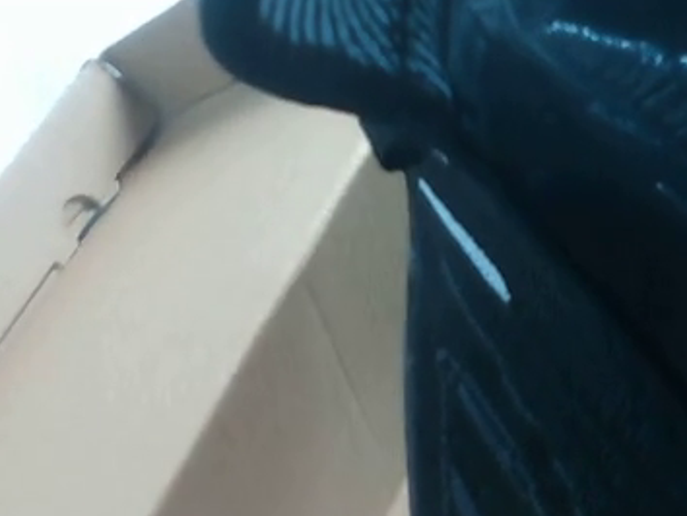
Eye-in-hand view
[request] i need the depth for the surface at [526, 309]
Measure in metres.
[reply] I'd say 0.12m.
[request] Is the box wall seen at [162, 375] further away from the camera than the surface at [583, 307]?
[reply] Yes
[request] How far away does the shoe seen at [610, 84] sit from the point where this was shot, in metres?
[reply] About 0.12m.
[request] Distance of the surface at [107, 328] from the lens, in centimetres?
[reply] Estimated at 40cm.
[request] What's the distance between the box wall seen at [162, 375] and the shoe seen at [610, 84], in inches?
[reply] Around 9in.
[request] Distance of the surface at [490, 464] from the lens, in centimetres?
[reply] 12cm.
